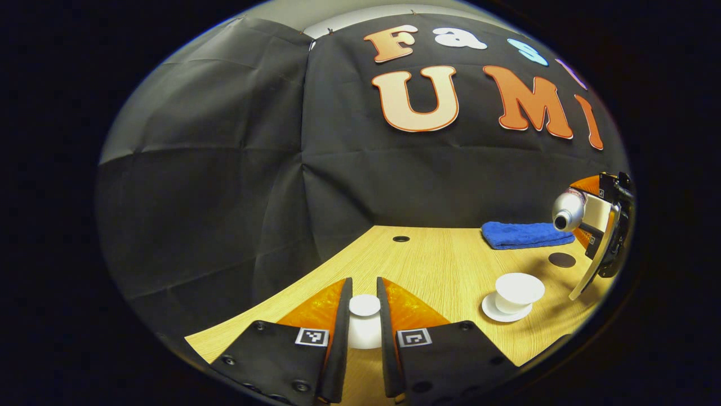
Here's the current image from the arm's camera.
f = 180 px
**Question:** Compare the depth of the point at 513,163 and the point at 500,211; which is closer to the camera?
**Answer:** point at 513,163

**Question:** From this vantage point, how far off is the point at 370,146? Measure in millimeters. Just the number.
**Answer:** 643

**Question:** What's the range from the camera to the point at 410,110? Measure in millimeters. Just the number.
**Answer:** 549

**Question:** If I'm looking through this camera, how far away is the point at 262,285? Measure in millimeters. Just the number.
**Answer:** 477

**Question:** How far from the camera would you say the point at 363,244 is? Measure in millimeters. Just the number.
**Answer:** 556

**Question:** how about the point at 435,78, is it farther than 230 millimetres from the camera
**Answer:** yes

